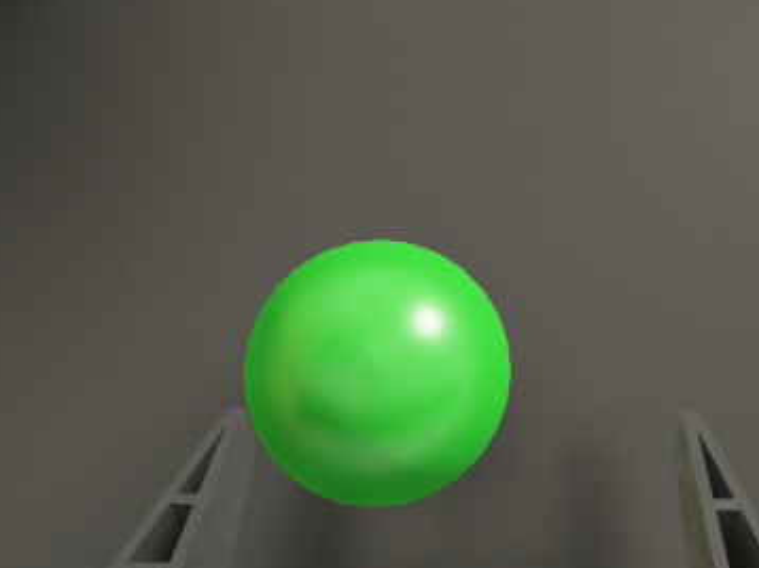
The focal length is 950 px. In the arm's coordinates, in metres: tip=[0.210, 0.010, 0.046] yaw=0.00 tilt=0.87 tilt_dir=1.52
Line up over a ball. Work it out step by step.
Ball: pixel (376, 374)
Going straight down, the gripper lands at: (462, 430)
Gap right in the image ≈ -0.015 m
Gap up in the image ≈ 0.009 m
Image right, in the arm's axes = (cos(yaw), sin(yaw)) = (cos(0.00), sin(0.00)) = (1.000, 0.000)
Image up, in the arm's axes = (-sin(yaw), cos(yaw)) = (0.000, 1.000)
Move = gap right * image right + gap up * image up = -0.015 * (1.000, 0.000) + 0.009 * (0.000, 1.000) = (-0.015, 0.009) m
Target = tip + move = (0.210, 0.010) + (-0.015, 0.009) = (0.195, 0.019) m
Length of the move = sqrt((-0.015)^2 + 0.009^2) = 0.017 m
Lined up to begin with (within 0.02 m)? 0.017 < 0.02, so yes
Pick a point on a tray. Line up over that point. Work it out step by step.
Tray: pixel (571, 96)
Going straight down, the gripper lands at: (462, 430)
Gap right in the image ≈ 0.023 m
Gap up in the image ≈ 0.076 m
Image right, in the arm's axes = (cos(yaw), sin(yaw)) = (cos(0.00), sin(0.00)) = (1.000, 0.000)
Image up, in the arm's axes = (-sin(yaw), cos(yaw)) = (0.000, 1.000)
Move = gap right * image right + gap up * image up = 0.023 * (1.000, 0.000) + 0.076 * (0.000, 1.000) = (0.023, 0.076) m
Target = tip + move = (0.210, 0.010) + (0.023, 0.076) = (0.233, 0.086) m
Length of the move = sqrt(0.023^2 + 0.076^2) = 0.079 m
Lined up to begin with (within 0.02 m)? 0.079 >= 0.02, so no
